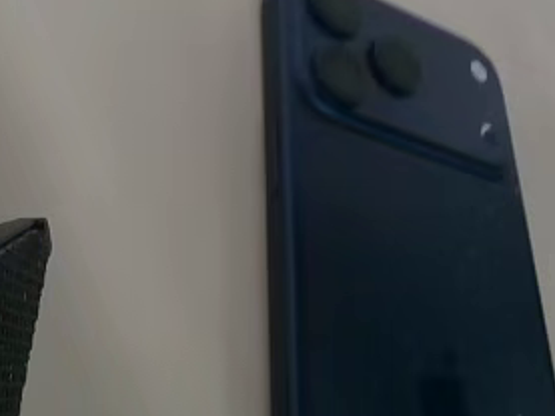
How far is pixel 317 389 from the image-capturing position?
15.1cm

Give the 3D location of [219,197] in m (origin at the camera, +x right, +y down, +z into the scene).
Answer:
(-0.012, -0.002, 0.164)

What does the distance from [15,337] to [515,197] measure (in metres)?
0.157

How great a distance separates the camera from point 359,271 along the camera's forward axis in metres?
0.169

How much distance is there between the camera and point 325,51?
185mm

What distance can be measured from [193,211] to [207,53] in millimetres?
40

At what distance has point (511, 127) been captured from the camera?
0.240m

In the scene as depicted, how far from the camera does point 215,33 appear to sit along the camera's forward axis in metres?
0.180

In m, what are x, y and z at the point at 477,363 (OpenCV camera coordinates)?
(0.045, 0.035, 0.181)

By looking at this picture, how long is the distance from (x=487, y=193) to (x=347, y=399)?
0.078 meters

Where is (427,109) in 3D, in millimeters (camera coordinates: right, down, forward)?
(38, -25, 203)

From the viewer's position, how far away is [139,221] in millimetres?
150

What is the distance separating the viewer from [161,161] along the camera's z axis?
15.8 centimetres

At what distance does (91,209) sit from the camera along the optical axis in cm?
14.5

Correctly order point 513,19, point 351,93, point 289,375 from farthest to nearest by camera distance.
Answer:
point 513,19
point 351,93
point 289,375

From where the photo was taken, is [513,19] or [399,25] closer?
[399,25]

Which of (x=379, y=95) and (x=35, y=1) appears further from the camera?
(x=379, y=95)

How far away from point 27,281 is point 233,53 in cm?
10.0

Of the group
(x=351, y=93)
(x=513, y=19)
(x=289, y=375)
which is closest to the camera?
(x=289, y=375)

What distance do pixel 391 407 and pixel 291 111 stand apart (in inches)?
2.59

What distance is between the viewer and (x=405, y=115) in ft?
0.646

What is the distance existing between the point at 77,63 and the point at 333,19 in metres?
0.066
